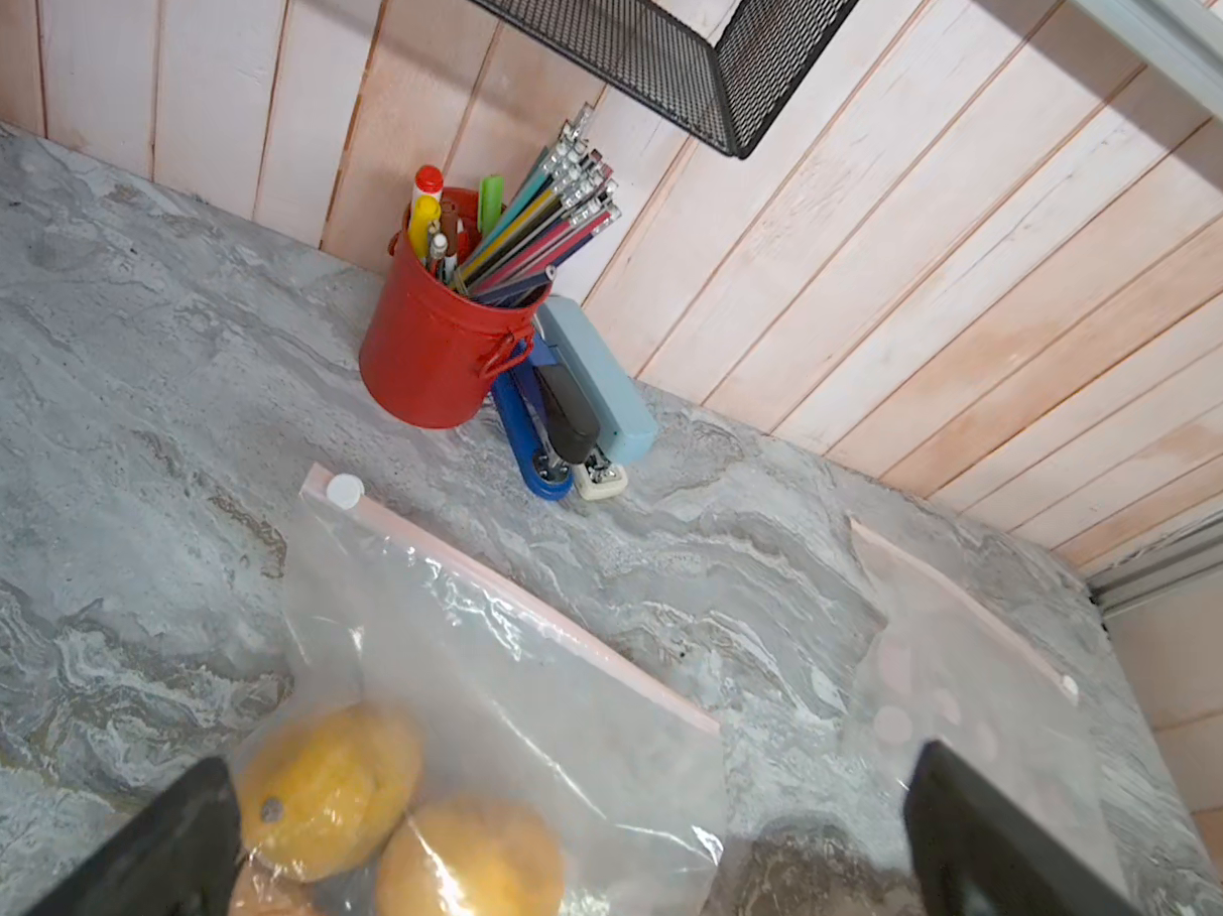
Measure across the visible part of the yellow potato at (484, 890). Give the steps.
True size ≈ 7.3 cm
Edge pixels: (376, 890), (563, 890)
Apparent size = 563 − 376 = 187 px
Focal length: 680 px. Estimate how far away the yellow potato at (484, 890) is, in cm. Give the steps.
Distance = focal length × true size ÷ apparent size = 680 × 7.3 ÷ 187 = 26.5 cm
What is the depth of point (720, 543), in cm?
50.8
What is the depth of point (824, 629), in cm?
50.8
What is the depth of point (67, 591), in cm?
30.9
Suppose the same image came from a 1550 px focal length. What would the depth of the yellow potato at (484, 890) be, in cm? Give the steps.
Distance = focal length × true size ÷ apparent size = 1550 × 7.3 ÷ 187 = 60.5 cm
